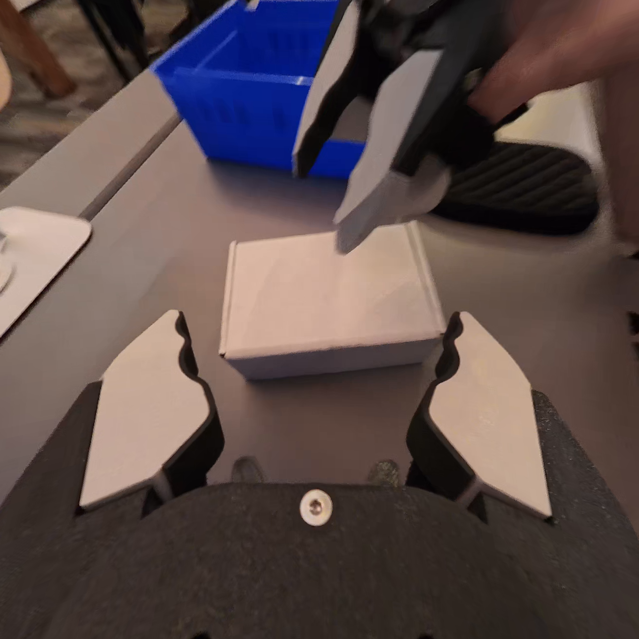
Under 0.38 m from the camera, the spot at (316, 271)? Yes.
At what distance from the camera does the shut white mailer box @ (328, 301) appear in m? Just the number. 0.20
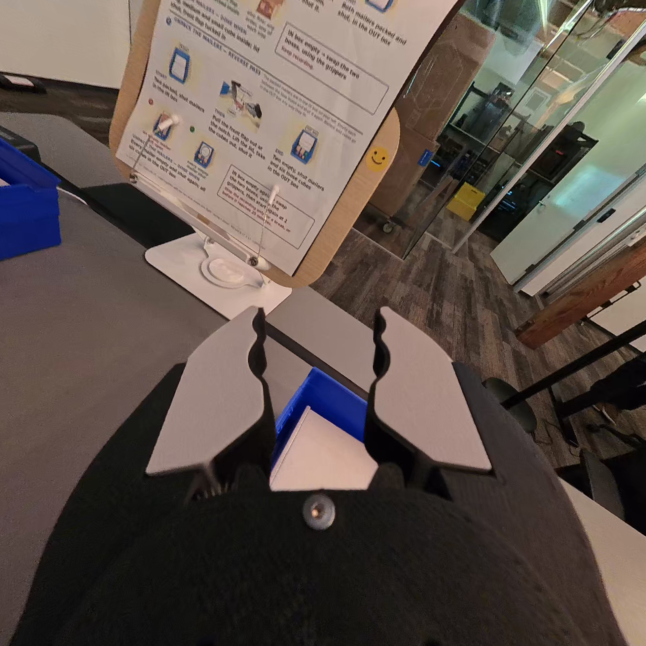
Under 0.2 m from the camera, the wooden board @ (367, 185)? No.
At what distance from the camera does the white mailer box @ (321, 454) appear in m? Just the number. 0.30
